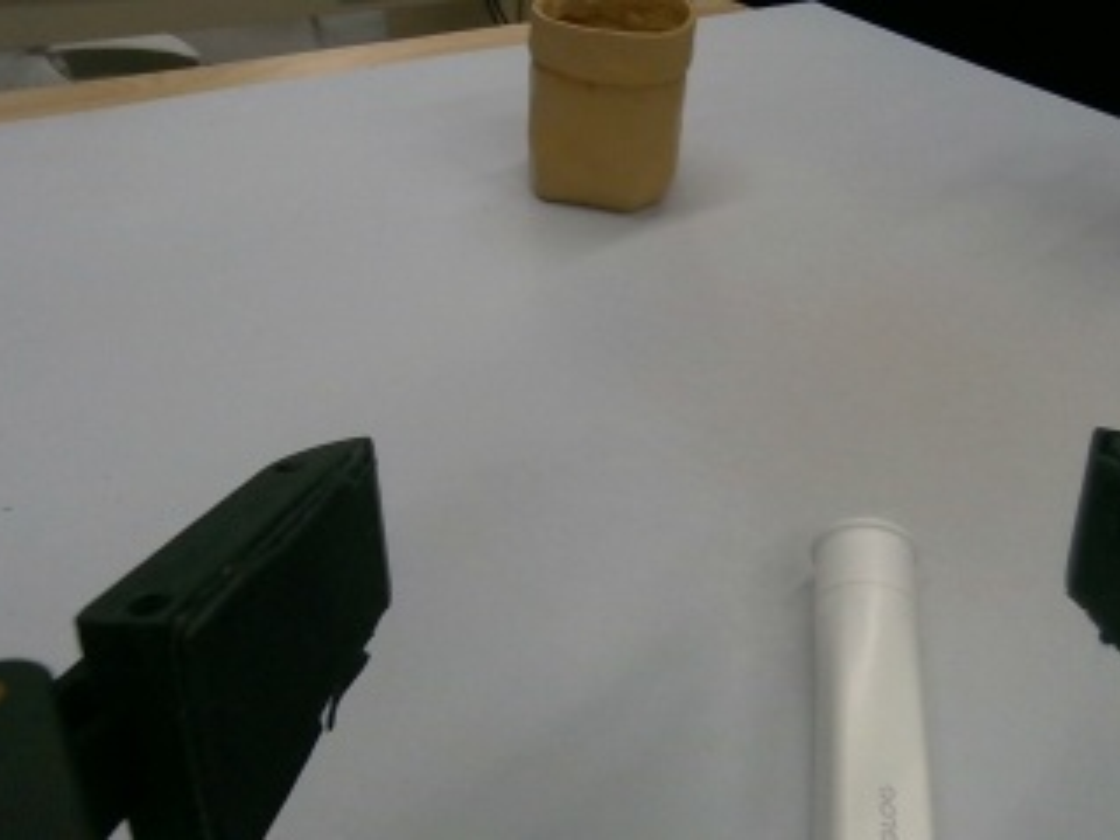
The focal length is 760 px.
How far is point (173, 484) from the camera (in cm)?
20.2
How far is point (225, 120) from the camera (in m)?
0.363
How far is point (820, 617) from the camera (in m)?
0.176
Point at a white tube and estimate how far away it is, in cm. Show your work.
Position in the image: (873, 778)
Opposite edges: (817, 679), (918, 679)
Size in the image = 918 - 817 = 101 px
Real size: about 2.1 cm
Distance from the camera = focal length * real size / size in the image = 760 * 2.1 / 101 = 15.8 cm
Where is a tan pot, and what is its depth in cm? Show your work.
Position in the image: (607, 43)
Opposite edges: (533, 105), (680, 105)
Size in the image = 680 - 533 = 147 px
Real size: about 5.9 cm
Distance from the camera = focal length * real size / size in the image = 760 * 5.9 / 147 = 30.5 cm
